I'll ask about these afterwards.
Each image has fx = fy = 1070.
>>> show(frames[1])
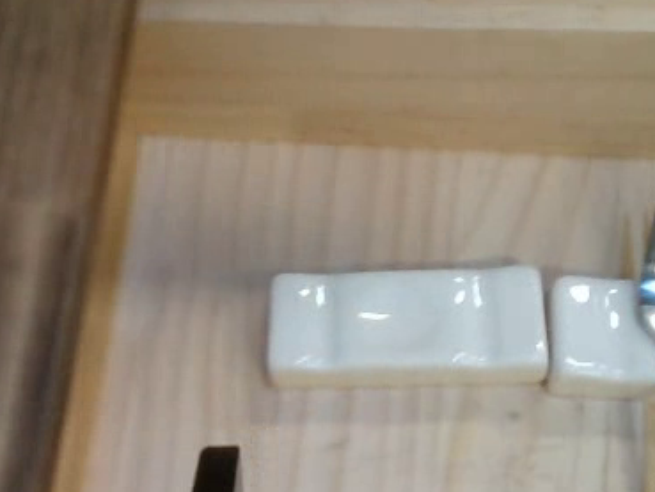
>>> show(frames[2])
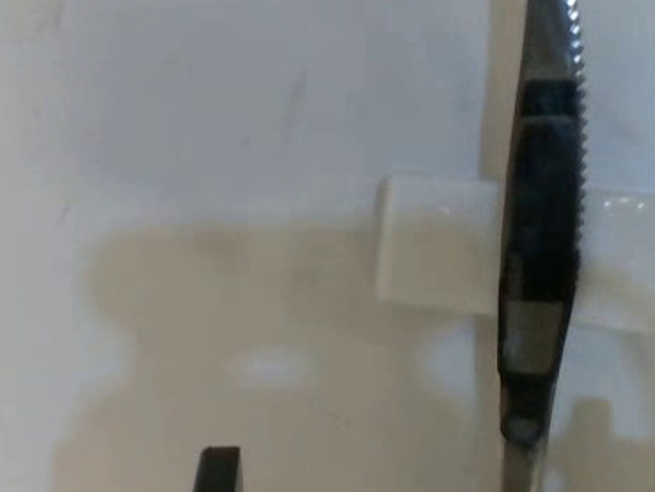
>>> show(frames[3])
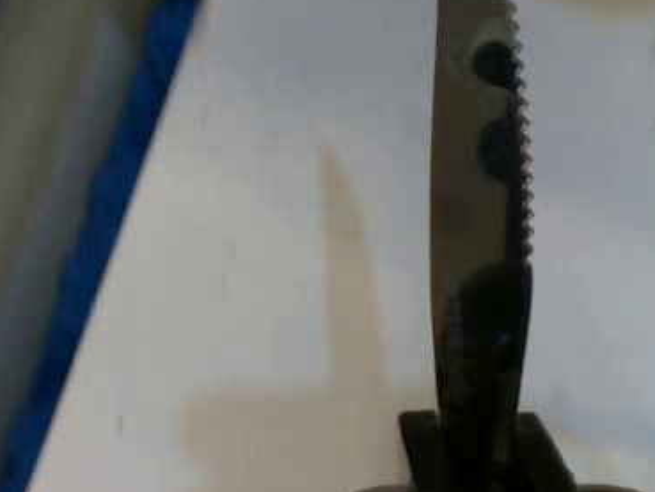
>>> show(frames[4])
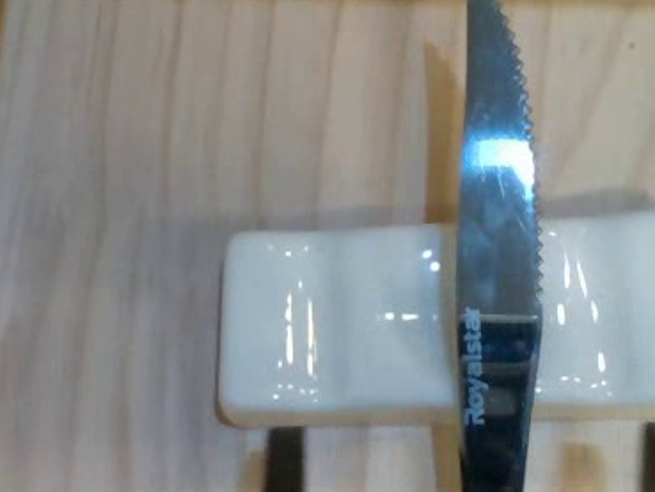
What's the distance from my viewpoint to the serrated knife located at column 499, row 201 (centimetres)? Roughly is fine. about 24 centimetres
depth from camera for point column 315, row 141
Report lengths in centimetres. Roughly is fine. about 27 centimetres
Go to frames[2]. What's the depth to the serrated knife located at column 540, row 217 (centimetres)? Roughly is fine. about 23 centimetres
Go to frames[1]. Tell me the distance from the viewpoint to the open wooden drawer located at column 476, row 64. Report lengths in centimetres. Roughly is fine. about 40 centimetres
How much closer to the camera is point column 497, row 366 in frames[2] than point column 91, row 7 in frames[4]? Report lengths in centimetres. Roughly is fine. 4 centimetres
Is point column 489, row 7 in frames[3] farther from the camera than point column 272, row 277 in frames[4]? no
